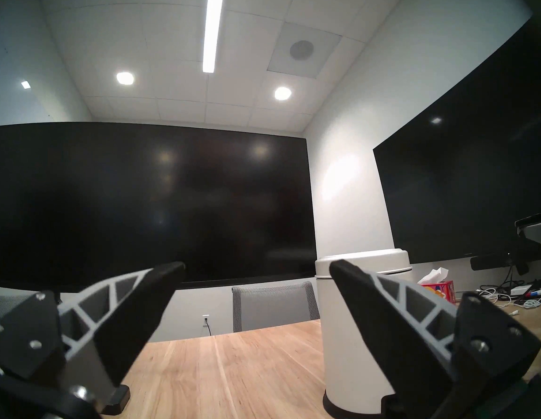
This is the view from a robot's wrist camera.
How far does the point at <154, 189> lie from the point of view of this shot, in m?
0.451 m

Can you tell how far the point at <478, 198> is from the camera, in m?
1.083 m

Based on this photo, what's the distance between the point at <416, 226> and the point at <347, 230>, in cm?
91.2 cm

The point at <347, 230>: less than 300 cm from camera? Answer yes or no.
Yes

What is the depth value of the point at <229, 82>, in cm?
250.7 cm

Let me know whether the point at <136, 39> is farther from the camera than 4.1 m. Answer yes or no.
No

